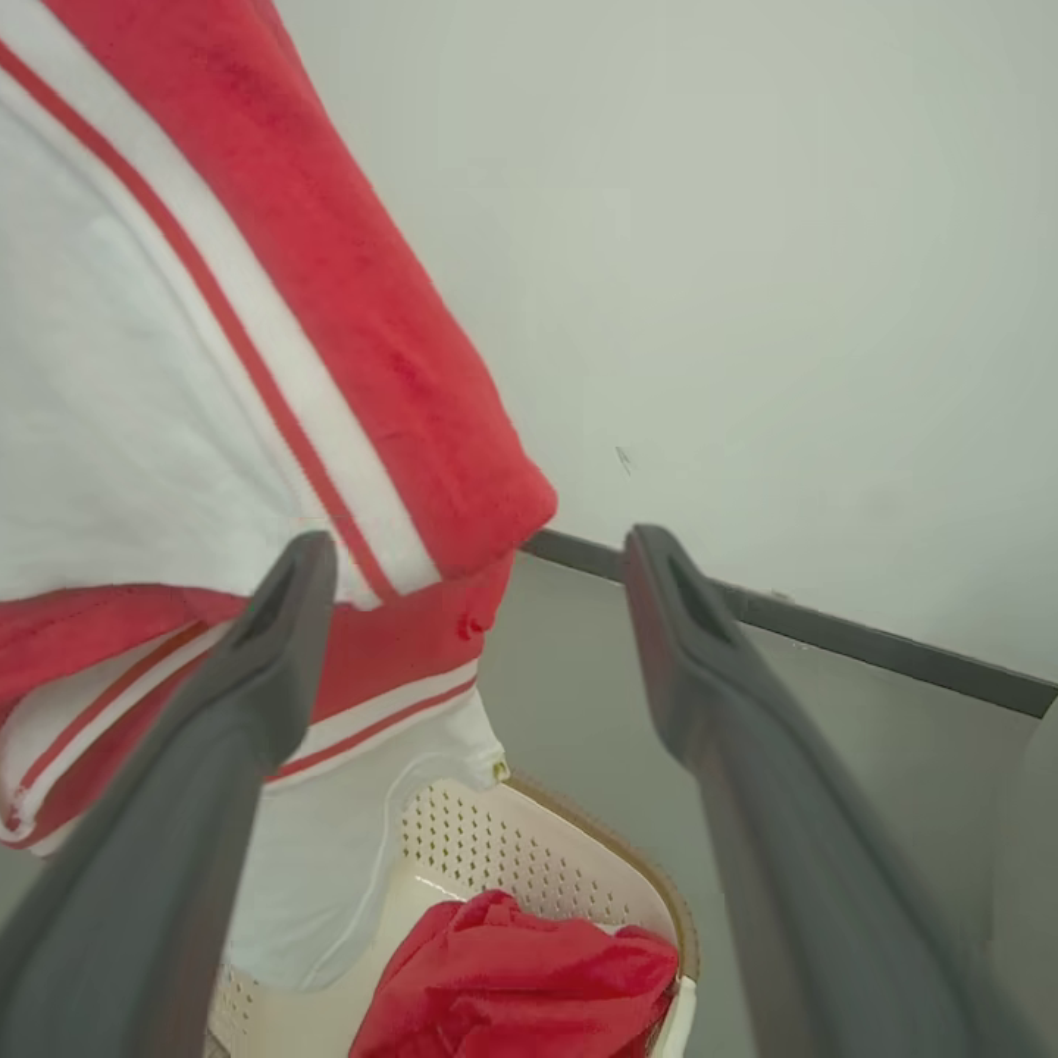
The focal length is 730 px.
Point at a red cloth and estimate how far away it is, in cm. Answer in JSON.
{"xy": [510, 982], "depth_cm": 42.9}
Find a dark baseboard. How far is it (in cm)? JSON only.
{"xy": [889, 651], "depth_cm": 77.6}
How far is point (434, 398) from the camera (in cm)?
14.2
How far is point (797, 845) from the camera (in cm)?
6.5
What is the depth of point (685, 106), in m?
0.637
